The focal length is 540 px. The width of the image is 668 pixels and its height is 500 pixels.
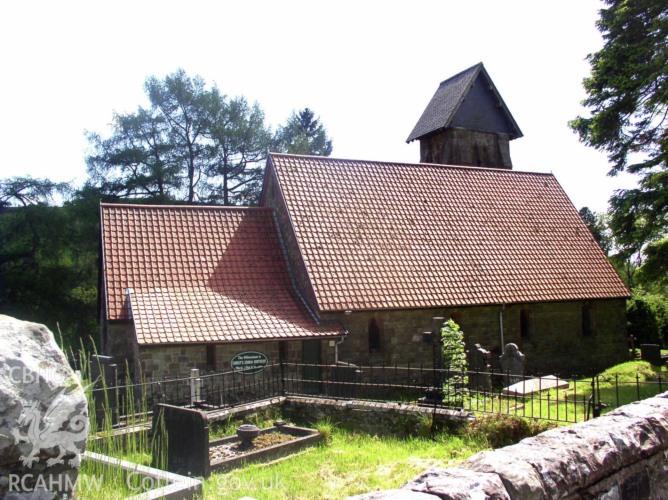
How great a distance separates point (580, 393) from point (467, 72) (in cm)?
2101

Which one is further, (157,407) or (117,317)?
(117,317)

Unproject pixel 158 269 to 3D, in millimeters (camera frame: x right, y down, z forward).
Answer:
(-5283, 597, 16125)

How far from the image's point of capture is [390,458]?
9.31 m

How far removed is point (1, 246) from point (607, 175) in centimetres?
2819

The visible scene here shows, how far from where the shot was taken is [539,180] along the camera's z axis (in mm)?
25266

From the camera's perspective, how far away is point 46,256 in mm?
28375

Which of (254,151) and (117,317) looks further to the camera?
(254,151)

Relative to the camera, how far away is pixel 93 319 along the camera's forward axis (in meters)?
29.5

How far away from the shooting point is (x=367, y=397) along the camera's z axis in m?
13.3

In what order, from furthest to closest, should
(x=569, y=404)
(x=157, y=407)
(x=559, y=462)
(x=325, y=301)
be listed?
(x=325, y=301) > (x=569, y=404) > (x=157, y=407) > (x=559, y=462)

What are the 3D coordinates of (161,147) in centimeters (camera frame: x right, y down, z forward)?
(-1161, -690, 3616)

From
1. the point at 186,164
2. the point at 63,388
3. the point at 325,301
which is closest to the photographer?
the point at 63,388

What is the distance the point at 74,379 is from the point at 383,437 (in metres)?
8.51

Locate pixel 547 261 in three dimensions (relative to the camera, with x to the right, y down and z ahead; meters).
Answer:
(8.25, 0.46, 20.75)

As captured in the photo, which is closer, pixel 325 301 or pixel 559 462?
pixel 559 462

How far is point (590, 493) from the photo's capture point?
3998mm

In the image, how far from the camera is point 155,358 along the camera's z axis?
13492mm

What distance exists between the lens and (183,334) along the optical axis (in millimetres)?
13766

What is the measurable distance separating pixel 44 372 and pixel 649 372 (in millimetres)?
19566

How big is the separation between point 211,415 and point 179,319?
4074 mm

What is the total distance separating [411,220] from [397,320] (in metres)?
4.72

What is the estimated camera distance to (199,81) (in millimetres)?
38469
